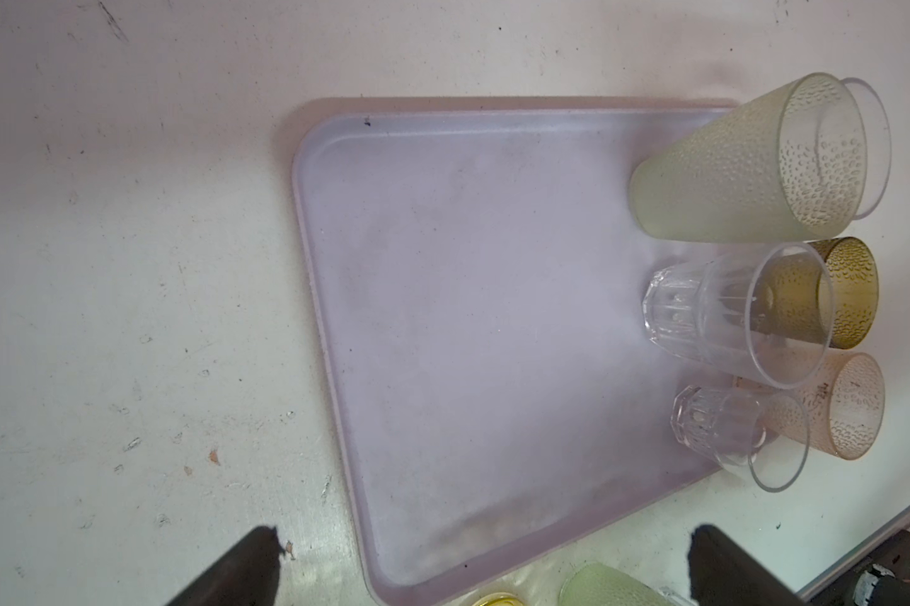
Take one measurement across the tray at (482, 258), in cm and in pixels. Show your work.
True size ≈ 27.6 cm
Opposite edges: (508, 111), (515, 566)
Size in the image = √((515 − 508)² + (566 − 111)²) = 455 px
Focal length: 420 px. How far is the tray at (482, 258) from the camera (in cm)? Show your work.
Depth = focal length × true size ÷ size in the image = 420 × 27.6 ÷ 455 = 25.5 cm
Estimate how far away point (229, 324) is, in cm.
21.5
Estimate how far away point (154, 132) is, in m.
0.198
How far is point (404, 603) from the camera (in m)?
0.253
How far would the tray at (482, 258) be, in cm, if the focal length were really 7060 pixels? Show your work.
Depth = focal length × true size ÷ size in the image = 7060 × 27.6 ÷ 455 = 428.3 cm
